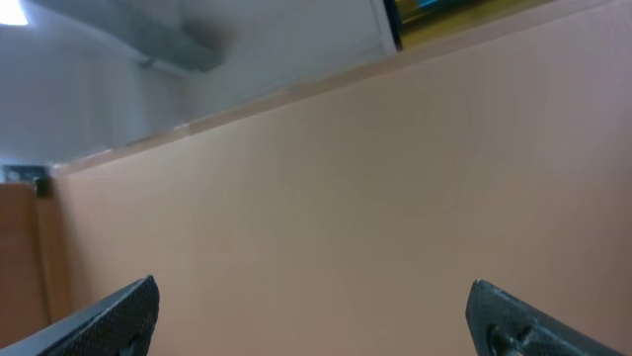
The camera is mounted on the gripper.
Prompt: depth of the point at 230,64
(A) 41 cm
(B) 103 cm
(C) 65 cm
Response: B

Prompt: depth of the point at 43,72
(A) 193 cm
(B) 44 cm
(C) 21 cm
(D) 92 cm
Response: D

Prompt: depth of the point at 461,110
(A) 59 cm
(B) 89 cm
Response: A

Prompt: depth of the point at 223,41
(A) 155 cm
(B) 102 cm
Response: B

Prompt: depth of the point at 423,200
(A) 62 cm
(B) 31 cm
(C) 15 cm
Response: A

